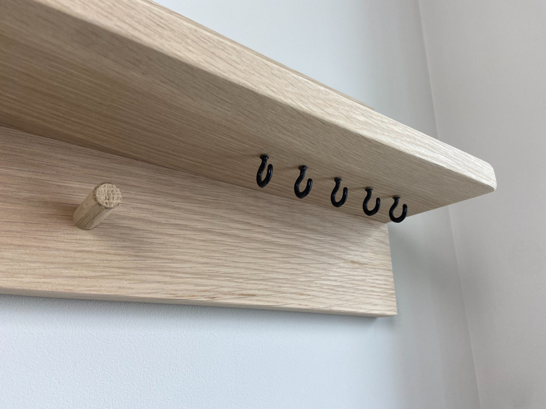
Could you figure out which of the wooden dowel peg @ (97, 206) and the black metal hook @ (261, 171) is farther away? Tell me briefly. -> Probably the black metal hook.
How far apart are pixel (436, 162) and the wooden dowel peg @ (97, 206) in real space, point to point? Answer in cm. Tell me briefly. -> I get 29.1cm.
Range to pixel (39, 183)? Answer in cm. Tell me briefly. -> 46.7cm or so.
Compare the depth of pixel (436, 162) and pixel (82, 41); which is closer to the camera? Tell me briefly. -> Pixel (82, 41) is closer.
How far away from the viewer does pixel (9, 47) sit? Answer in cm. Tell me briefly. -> It's roughly 39.1cm from the lens.
